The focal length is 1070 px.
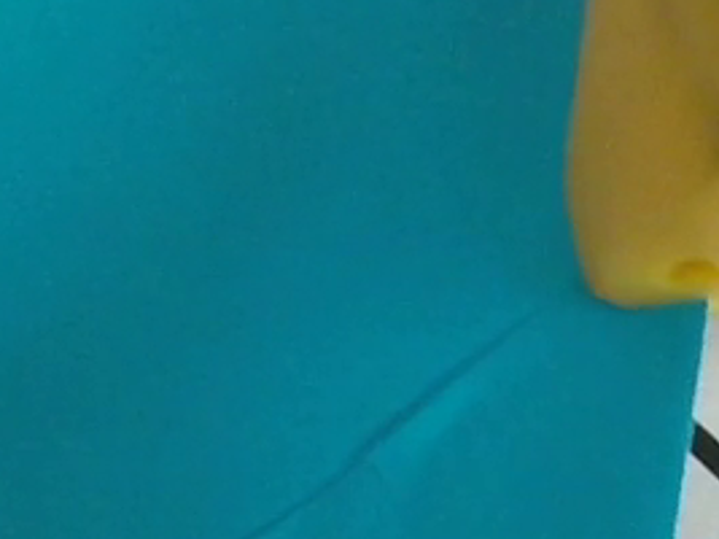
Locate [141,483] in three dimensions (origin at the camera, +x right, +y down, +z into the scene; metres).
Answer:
(-0.029, 0.028, 0.141)

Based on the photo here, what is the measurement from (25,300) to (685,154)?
0.11 metres

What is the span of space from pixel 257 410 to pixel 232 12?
65mm

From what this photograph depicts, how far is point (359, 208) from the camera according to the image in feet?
0.49

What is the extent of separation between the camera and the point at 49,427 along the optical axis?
0.485 ft

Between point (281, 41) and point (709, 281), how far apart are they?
0.318 ft

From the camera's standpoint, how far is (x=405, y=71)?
159mm

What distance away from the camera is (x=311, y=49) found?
0.16 m

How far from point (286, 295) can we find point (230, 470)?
2.5 cm

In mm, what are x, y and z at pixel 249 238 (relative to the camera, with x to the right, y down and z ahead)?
(-15, -4, 152)

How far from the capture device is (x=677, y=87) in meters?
0.07

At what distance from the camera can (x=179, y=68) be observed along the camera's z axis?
167 mm

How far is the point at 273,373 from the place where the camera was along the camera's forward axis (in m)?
0.14

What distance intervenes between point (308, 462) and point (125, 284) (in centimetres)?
3.9

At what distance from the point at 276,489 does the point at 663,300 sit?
6.3cm

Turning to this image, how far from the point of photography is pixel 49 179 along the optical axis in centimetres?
16.4

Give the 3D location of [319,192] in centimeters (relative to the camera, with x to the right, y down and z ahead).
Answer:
(-0.5, -1.1, 15.3)

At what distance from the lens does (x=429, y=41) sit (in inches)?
6.31
